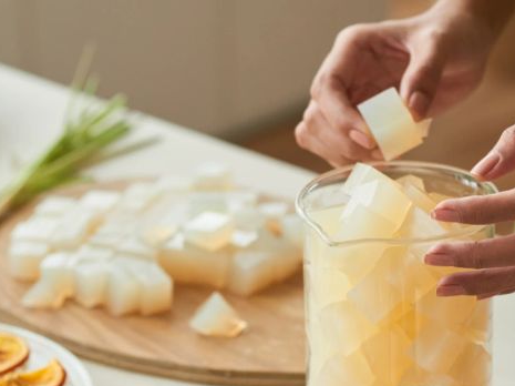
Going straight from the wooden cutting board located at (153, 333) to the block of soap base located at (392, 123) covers 20 centimeters.
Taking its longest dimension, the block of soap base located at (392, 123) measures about 3 centimeters.
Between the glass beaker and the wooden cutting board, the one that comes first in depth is the glass beaker.
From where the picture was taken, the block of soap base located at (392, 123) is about 109 centimeters away.
